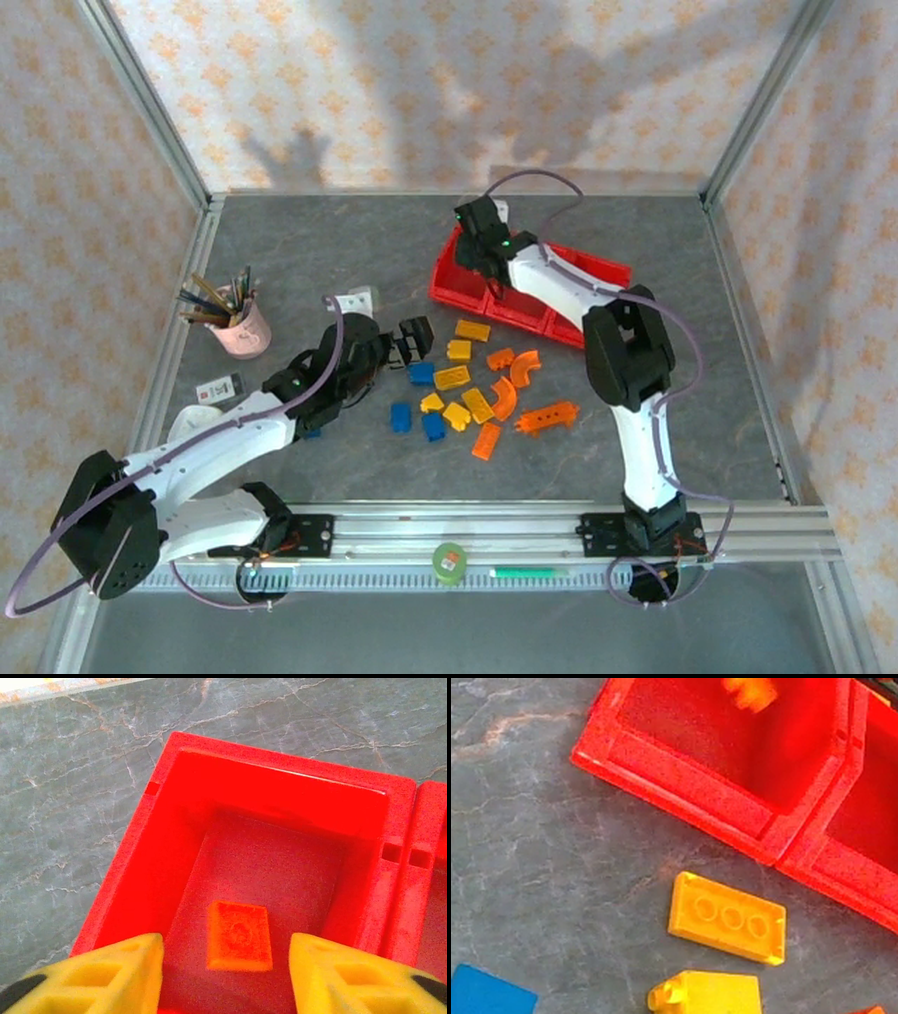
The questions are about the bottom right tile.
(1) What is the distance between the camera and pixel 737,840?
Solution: 30.7 centimeters
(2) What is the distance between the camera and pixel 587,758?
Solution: 28.3 centimeters
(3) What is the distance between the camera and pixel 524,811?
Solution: 29.1 centimeters
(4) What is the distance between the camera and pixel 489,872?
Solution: 26.9 centimeters
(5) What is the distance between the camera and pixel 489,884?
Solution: 26.7 centimeters
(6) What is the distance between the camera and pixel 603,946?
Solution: 28.0 centimeters
